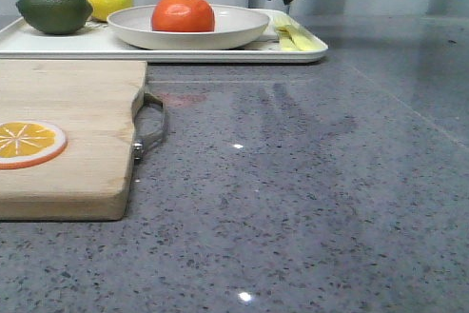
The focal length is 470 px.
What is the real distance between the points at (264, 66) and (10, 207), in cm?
32.8
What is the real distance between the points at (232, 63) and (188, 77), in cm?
4.7
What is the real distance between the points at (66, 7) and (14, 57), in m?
0.13
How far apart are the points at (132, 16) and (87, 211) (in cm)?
44.8
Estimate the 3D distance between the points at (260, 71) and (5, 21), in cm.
46.2
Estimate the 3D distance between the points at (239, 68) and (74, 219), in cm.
30.5
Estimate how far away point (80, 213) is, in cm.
22.8
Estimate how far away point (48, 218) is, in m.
0.23
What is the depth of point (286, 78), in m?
0.49
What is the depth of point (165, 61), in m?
0.48
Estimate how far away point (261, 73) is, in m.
0.48
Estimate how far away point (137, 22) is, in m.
0.63
